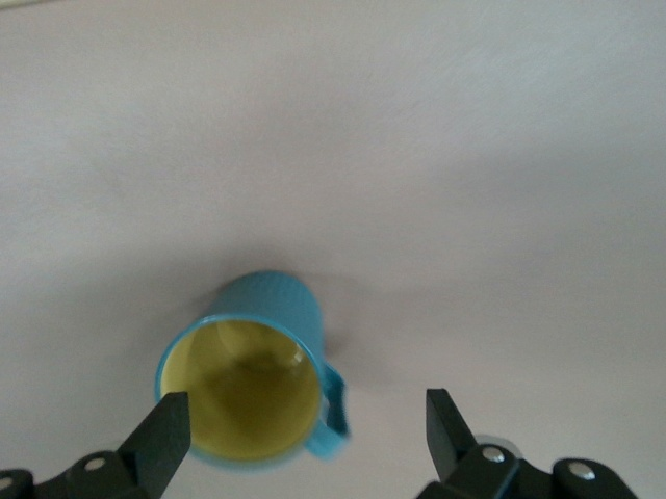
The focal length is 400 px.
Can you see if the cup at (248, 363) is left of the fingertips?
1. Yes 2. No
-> 1
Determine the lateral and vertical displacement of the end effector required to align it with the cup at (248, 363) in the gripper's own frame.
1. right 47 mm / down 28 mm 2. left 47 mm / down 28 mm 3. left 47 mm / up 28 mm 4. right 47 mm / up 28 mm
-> 2
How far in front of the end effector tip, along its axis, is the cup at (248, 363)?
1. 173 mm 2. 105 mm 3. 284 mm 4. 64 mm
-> 2
